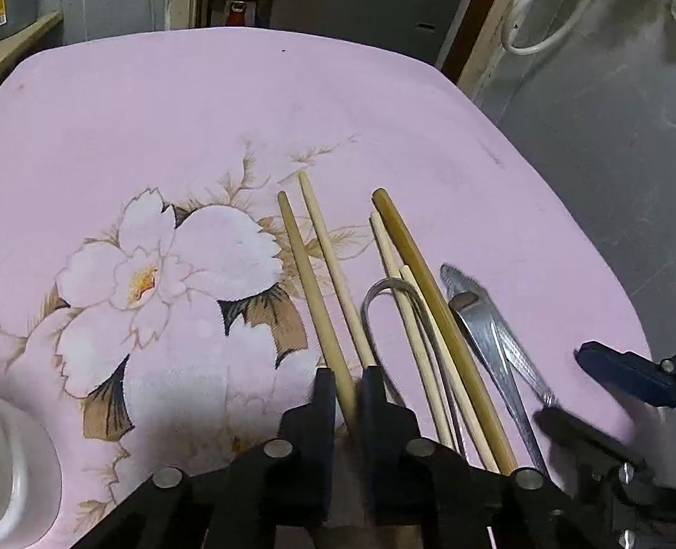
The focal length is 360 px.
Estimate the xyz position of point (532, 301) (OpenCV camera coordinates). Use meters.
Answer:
(0.102, 0.013, 0.168)

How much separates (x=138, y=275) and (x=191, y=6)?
0.649 meters

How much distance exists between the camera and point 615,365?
0.127m

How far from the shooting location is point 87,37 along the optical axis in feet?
1.386

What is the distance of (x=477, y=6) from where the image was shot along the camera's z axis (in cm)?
67.5

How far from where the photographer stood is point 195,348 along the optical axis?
0.118m

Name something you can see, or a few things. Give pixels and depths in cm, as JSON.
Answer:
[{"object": "pink table", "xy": [400, 100], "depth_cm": 26.1}]

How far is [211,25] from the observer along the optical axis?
4.352 ft

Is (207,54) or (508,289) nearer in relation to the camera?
(508,289)

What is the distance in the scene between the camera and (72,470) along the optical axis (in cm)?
8.2

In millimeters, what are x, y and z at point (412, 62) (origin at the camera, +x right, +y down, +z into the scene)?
(80, -231, 333)

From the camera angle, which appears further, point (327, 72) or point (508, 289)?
point (327, 72)

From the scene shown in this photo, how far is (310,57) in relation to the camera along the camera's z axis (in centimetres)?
27.0

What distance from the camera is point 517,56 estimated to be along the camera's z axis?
697 millimetres

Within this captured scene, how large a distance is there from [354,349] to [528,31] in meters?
0.934

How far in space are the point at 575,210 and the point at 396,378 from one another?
808mm

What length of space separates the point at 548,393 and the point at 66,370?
0.666 feet

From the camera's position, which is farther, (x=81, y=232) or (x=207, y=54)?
(x=207, y=54)
